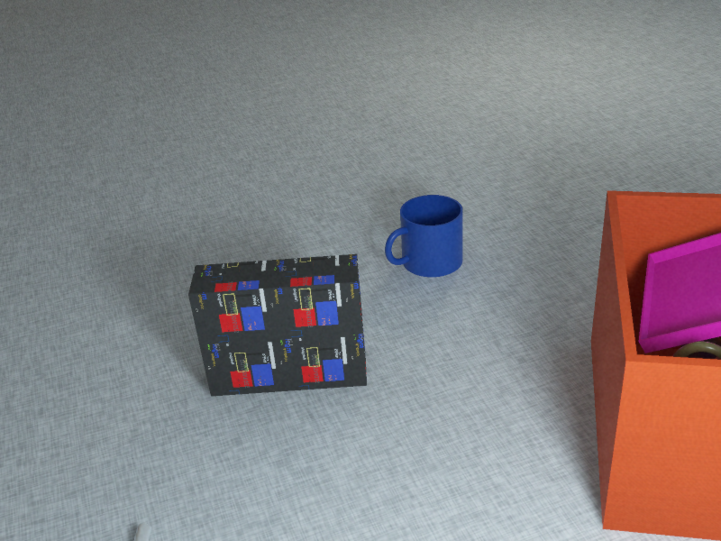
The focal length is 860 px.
the mug at (429, 242) camera distance (millimeters) = 1208
viewer distance to the box at (279, 325) (millimeters) = 1000
camera depth of pixel (552, 154) (millimeters) = 1533
camera range to pixel (591, 380) (millimeters) = 1037
nearest to cam (pixel (123, 224)|pixel (197, 300)) = pixel (197, 300)
